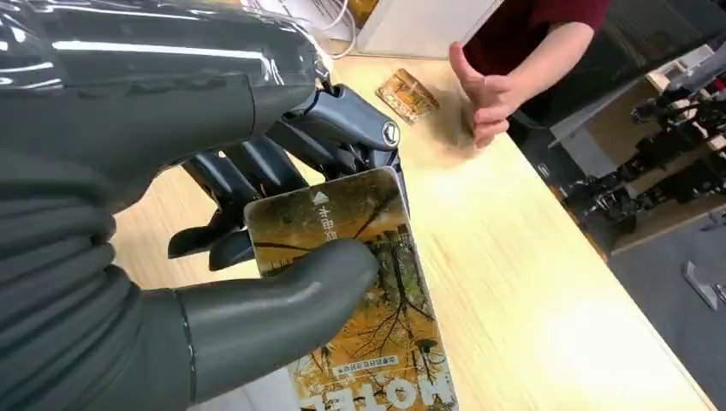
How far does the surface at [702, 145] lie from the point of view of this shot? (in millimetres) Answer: 1674 mm
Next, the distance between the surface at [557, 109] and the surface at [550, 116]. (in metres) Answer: 0.020 m
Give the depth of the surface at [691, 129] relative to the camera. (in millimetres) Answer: 1677 mm
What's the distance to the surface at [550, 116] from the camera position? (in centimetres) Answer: 77.7 cm
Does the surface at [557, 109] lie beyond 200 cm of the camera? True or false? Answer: false
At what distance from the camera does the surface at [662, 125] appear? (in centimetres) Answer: 180.3 cm
